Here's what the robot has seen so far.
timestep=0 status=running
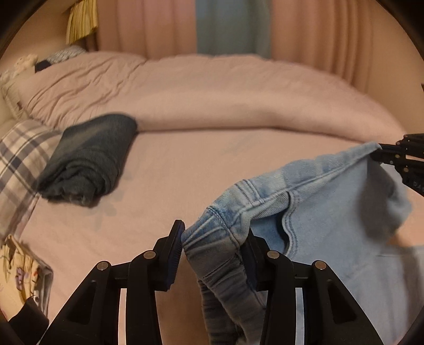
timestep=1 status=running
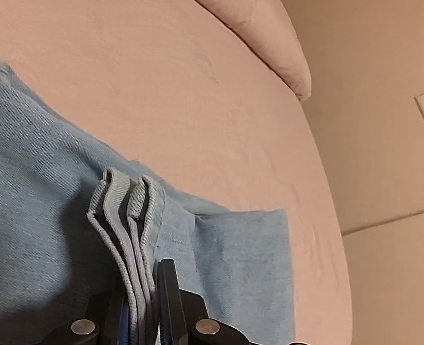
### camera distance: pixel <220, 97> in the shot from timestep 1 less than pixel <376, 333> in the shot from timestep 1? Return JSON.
{"result": true}

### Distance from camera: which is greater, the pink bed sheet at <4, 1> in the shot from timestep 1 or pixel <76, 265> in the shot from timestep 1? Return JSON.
{"result": "pink bed sheet at <4, 1> in the shot from timestep 1"}

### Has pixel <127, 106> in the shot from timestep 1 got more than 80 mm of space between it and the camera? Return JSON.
{"result": true}

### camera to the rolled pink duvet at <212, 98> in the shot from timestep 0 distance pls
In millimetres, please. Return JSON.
{"result_mm": 327}

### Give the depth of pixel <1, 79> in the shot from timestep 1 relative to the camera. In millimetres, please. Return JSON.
{"result_mm": 95}

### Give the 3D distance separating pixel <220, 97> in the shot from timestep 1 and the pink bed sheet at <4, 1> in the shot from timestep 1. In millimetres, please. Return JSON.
{"result_mm": 248}

